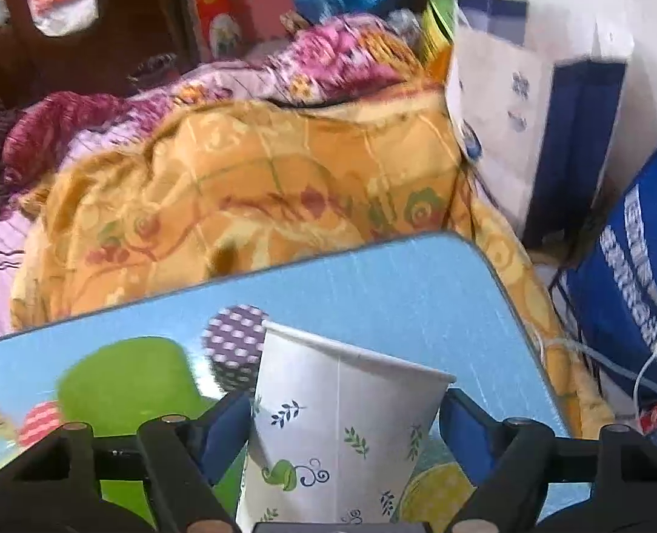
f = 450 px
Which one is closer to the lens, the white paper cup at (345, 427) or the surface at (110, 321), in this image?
the white paper cup at (345, 427)
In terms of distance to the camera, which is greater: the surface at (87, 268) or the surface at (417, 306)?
the surface at (87, 268)
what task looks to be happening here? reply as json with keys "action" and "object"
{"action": "grasping", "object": "paper cup"}
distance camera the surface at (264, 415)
114 millimeters
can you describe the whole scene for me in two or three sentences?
a black gripper with blue pads is around a white paper cup decorated with green leaves, over a light blue tabletop with colourful printed pictures. behind the table there's a rumpled yellow-orange patterned cloth with pink floral fabric beyond it. on the right are a white and navy bag, a blue bag with white lettering and some white cables.
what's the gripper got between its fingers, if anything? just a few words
a white paper cup with leaf designs
